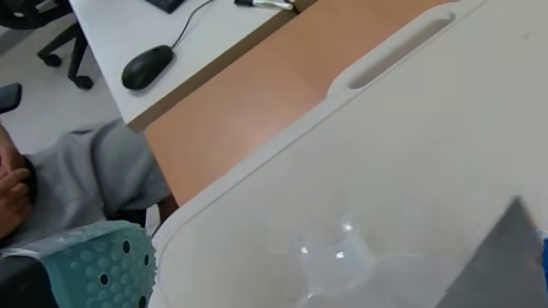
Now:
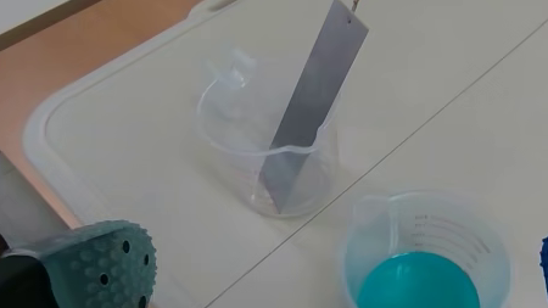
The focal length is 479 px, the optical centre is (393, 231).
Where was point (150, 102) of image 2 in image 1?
[268, 231]
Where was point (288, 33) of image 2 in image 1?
[450, 121]
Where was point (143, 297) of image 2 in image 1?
on the gripper
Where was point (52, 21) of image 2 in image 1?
[233, 57]
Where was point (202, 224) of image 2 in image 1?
out of view
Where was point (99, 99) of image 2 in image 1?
[216, 222]
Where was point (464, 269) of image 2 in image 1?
out of view
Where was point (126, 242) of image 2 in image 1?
on the gripper
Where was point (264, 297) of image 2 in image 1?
out of view
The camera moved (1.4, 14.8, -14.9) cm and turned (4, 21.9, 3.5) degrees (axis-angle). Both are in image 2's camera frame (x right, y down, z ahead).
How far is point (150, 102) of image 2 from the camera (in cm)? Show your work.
Match in image 1: (268, 231)
Lens distortion: small
Corrected for the turn = (268, 231) rotated by (-4, -21.9, -3.5) degrees = (39, 284)
Disparity in y = 284 - 102 = 182 px
Pixels from centre = 284 - 231 = 53 px
Depth = (focal length * move down - pixels from centre * move ahead) / disparity = (479 * 14.8 - 53 * (-14.9)) / 182 = (7089.2 - (-789.7)) / 182 = 7878.9 / 182 = 43.3 cm
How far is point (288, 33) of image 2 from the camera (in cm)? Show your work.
Match in image 1: (450, 121)
Lens distortion: small
Corrected for the turn = (450, 121) rotated by (-4, -21.9, -3.5) degrees = (258, 156)
Disparity in y = 156 - 33 = 123 px
Pixels from centre = 156 - 231 = -75 px
Depth = (focal length * move down - pixels from centre * move ahead) / disparity = (479 * 14.8 - (-75) * (-14.9)) / 123 = (7089.2 - 1117.5) / 123 = 5971.7 / 123 = 48.6 cm
